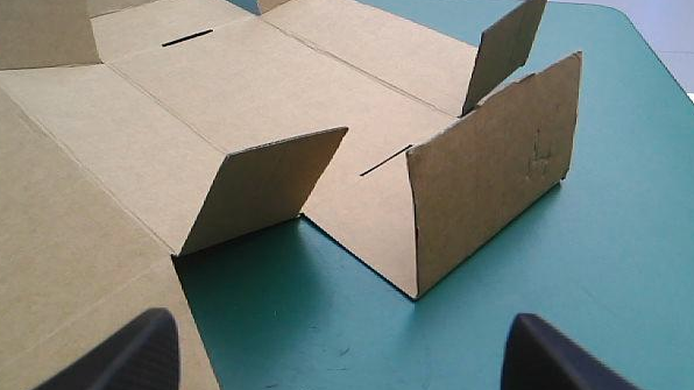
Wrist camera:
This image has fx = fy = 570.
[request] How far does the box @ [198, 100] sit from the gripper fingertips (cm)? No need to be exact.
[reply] 41 centimetres
